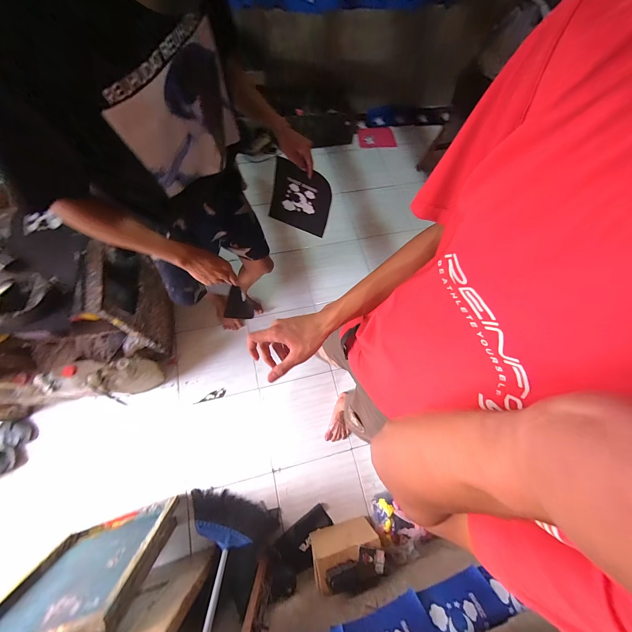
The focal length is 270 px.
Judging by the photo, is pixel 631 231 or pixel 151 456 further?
pixel 151 456

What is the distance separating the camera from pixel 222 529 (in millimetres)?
1150

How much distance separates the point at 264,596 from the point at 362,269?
1.582 metres

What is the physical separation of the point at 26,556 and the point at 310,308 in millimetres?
1727

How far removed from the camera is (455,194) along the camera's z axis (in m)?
0.309

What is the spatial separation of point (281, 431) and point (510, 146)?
58.15 inches

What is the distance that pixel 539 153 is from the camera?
16.3 cm

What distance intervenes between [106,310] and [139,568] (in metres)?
0.903

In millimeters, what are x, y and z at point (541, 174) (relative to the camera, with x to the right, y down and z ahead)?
(137, -86, 165)

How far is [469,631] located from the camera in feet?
1.940

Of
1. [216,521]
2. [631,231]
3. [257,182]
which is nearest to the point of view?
[631,231]

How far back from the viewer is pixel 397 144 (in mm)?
2263

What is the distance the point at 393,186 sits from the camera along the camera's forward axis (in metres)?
2.103

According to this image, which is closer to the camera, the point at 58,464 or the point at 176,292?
the point at 176,292

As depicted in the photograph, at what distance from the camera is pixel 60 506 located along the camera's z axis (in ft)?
4.195

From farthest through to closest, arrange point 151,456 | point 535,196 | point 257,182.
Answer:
point 257,182
point 151,456
point 535,196

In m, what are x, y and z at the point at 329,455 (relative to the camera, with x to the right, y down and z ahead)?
(0.071, 0.723, 1.408)

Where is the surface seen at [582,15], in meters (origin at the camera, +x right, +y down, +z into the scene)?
(0.138, -0.155, 0.140)

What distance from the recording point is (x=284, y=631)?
89.8 cm

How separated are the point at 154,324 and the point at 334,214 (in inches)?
51.40

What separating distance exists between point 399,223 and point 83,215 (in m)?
1.879

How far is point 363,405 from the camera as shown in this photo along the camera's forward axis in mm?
751

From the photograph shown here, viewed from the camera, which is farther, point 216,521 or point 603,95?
point 216,521
